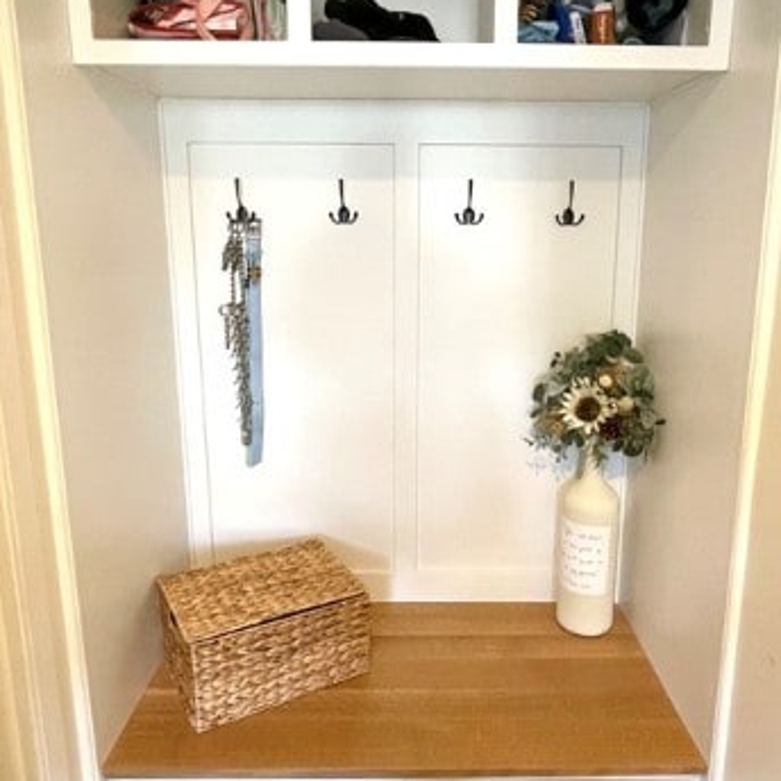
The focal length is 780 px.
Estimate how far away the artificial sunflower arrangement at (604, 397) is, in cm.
170.1
